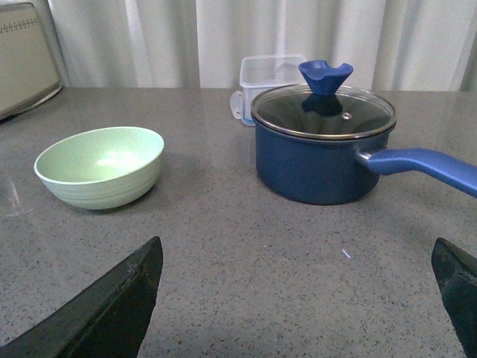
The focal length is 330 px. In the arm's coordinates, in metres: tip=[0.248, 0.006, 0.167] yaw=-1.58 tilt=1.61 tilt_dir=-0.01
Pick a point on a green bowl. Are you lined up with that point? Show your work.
Green bowl: at (101, 168)
Going straight down, the gripper lands: below the image
Error right in the image: about -0.217 m
Error up in the image: about 0.285 m
Image right, in the arm's axes = (cos(yaw), sin(yaw)) = (cos(-1.58), sin(-1.58)) = (-0.009, -1.000)
Image up, in the arm's axes = (-sin(yaw), cos(yaw)) = (1.000, -0.009)
Move = error right * image right + error up * image up = -0.217 * (-0.009, -1.000) + 0.285 * (1.000, -0.009) = (0.287, 0.214) m
New position = tip + move = (0.248, 0.006) + (0.287, 0.214) = (0.535, 0.220) m
Distance to move = sqrt(0.287^2 + 0.214^2) = 0.358 m
Lined up (within 0.02 m)? 0.358 >= 0.02, so no
